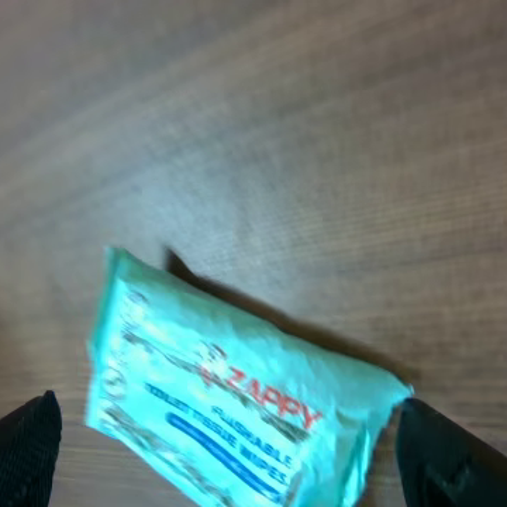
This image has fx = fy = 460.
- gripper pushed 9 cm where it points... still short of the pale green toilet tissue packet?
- no
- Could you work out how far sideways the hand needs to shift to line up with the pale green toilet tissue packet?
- right 0.8 cm
